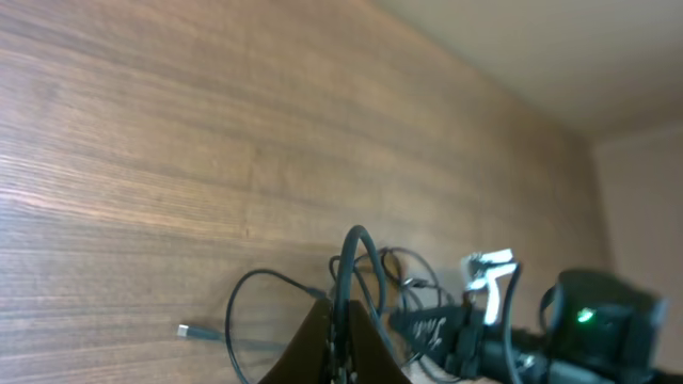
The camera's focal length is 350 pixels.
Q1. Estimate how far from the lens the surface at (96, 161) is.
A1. 26.8cm

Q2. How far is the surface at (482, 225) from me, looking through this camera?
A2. 55.3cm

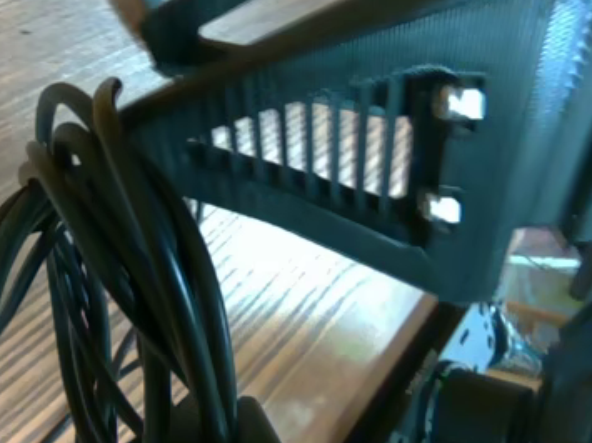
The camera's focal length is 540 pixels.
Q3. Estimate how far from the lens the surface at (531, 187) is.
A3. 9.6cm

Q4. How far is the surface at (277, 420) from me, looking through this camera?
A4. 32.0cm

